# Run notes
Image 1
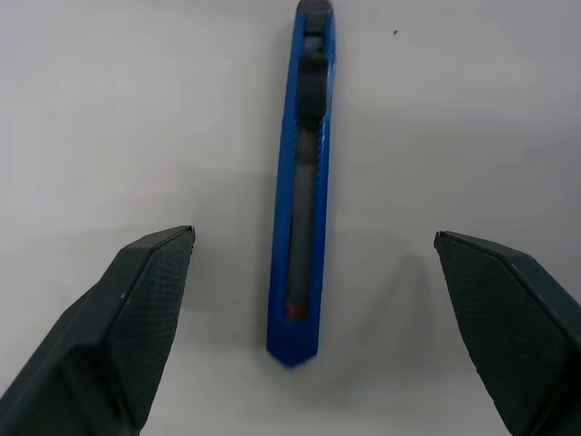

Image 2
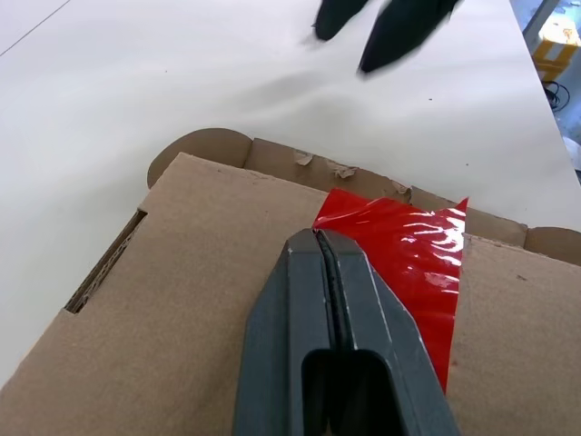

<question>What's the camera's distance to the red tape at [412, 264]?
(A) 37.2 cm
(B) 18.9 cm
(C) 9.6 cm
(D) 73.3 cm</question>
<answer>(C) 9.6 cm</answer>
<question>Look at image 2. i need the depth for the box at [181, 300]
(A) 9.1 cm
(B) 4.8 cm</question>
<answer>(A) 9.1 cm</answer>
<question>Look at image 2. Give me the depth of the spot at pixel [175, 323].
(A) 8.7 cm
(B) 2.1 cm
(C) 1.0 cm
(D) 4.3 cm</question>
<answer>(A) 8.7 cm</answer>
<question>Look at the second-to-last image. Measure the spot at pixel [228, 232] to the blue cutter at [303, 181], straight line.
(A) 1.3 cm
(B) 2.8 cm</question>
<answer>(B) 2.8 cm</answer>
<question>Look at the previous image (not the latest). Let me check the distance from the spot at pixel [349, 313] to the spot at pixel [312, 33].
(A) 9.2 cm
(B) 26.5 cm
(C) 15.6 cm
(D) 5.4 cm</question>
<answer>(A) 9.2 cm</answer>
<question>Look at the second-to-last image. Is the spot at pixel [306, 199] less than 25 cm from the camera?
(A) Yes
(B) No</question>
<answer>(A) Yes</answer>
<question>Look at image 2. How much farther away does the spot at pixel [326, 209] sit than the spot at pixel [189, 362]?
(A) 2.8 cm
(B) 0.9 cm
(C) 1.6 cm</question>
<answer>(A) 2.8 cm</answer>
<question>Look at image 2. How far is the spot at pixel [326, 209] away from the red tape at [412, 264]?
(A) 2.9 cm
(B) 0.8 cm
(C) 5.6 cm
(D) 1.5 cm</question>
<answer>(A) 2.9 cm</answer>
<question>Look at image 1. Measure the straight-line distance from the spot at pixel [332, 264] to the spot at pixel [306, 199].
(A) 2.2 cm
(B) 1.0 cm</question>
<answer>(A) 2.2 cm</answer>
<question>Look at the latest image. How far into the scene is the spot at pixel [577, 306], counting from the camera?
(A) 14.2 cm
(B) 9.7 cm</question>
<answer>(B) 9.7 cm</answer>
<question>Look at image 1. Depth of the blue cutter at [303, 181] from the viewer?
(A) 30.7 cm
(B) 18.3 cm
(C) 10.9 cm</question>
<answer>(C) 10.9 cm</answer>
